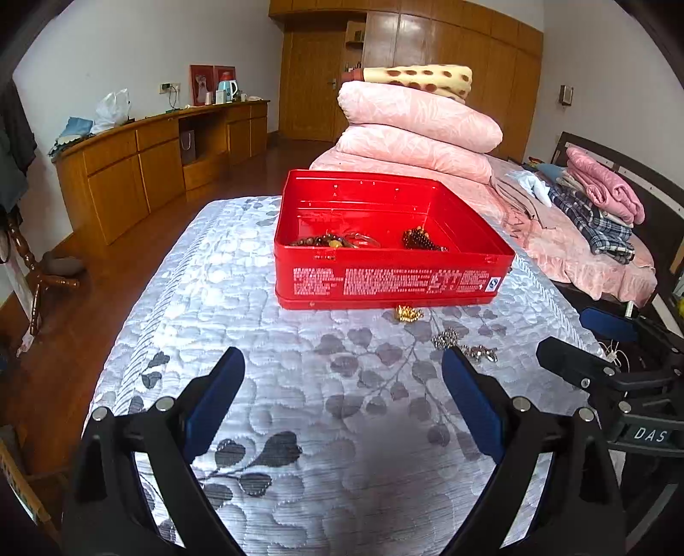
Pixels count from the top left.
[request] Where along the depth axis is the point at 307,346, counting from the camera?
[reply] Approx. 8 inches.
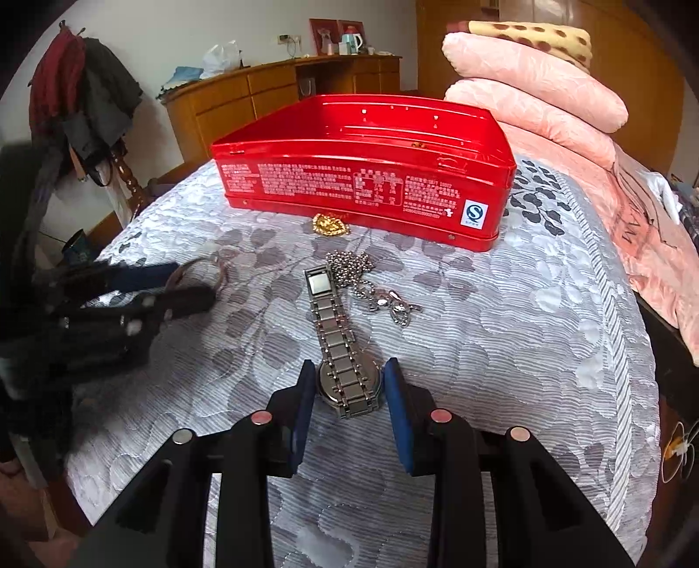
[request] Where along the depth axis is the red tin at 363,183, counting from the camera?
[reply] Approx. 7 inches.
